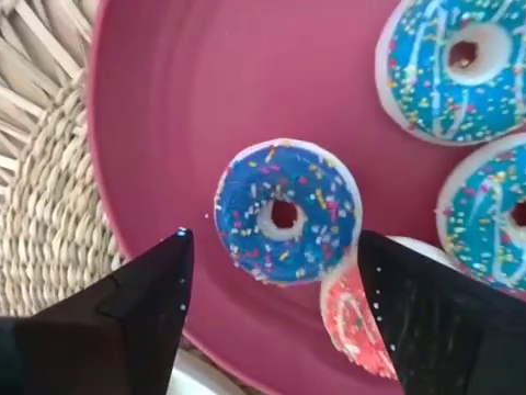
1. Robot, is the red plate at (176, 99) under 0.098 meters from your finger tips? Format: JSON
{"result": true}
